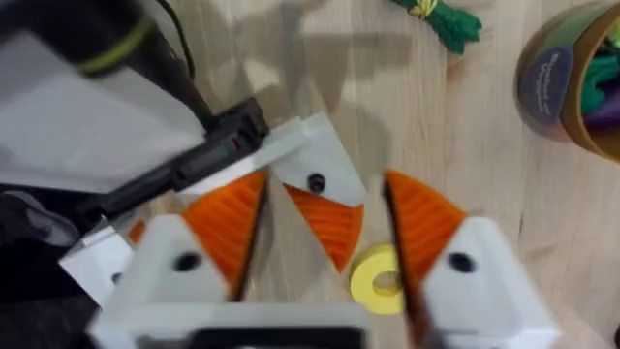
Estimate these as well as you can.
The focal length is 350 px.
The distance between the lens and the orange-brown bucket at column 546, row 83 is 31 centimeters.
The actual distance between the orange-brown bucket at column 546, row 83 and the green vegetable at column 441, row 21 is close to 11 centimeters.
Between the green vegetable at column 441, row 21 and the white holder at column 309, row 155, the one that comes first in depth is the white holder.
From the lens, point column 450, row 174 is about 39 centimeters away.
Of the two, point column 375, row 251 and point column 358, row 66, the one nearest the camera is point column 358, row 66.
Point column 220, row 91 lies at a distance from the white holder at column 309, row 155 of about 20 centimeters.
